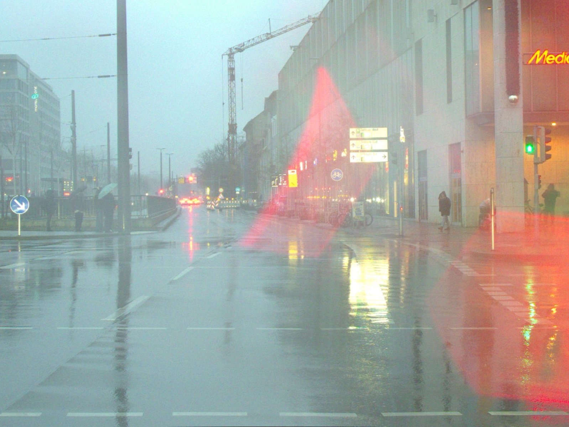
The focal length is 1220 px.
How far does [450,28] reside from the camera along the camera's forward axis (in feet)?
183

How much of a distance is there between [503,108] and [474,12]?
4.92 metres

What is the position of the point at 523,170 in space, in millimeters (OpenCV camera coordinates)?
(8836, -1567, 45139)

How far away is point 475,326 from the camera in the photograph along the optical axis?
51.2 m

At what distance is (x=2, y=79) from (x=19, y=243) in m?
5.28

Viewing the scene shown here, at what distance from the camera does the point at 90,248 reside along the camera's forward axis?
39730mm

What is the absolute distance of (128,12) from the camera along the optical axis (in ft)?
150

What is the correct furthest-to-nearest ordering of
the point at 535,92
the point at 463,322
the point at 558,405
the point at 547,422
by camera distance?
the point at 463,322 → the point at 535,92 → the point at 558,405 → the point at 547,422

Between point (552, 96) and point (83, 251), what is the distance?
20.3 metres

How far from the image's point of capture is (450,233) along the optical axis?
56.6m

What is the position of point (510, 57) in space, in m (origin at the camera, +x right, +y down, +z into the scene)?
(8.35, -5.72, 45.11)

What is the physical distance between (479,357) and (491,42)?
15414mm

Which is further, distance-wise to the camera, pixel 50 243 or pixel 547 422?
pixel 50 243

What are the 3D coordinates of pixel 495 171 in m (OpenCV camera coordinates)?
(8.83, -1.76, 51.05)

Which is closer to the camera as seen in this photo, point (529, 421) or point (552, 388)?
point (529, 421)

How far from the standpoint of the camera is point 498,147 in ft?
167

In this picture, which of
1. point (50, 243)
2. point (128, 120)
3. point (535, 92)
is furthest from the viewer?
point (535, 92)

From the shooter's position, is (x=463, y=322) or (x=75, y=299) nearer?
(x=75, y=299)

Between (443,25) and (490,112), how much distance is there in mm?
9844

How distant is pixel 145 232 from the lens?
44.2m

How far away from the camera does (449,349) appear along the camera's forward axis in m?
56.5

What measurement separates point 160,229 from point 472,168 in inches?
609

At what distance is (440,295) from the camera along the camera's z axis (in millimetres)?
56588
